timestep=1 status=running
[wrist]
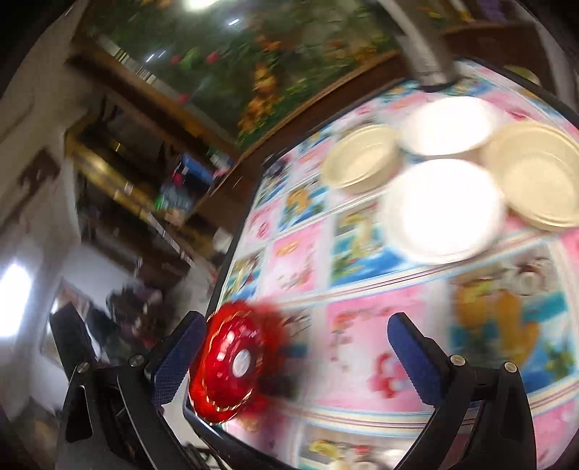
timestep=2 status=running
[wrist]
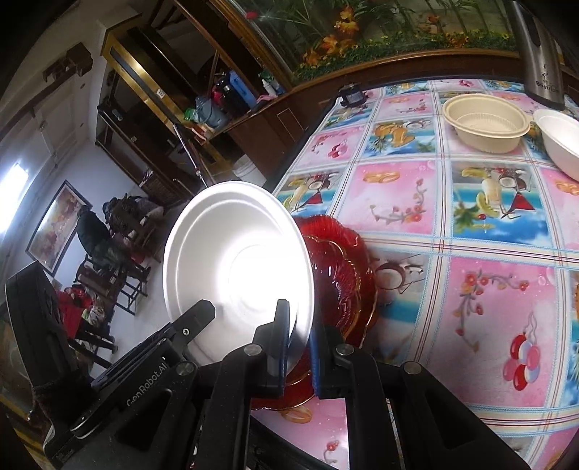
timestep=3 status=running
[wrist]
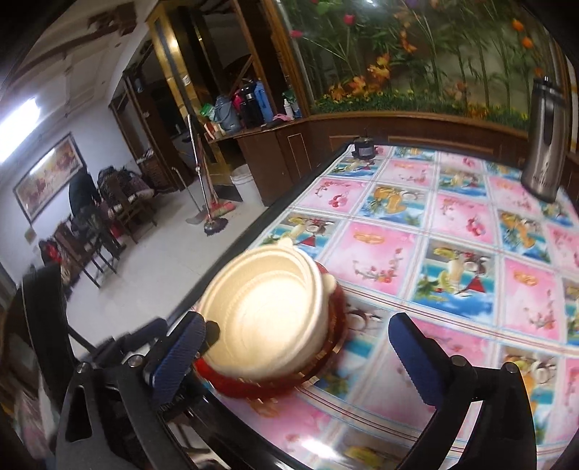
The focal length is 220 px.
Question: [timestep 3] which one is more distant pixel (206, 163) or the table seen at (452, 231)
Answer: pixel (206, 163)

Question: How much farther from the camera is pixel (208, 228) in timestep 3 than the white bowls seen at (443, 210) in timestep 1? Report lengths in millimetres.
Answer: 1828

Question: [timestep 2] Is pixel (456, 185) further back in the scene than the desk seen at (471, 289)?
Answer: Yes

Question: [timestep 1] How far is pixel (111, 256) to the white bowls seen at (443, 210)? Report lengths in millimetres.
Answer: 5381

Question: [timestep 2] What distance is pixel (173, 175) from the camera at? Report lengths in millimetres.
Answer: 3204

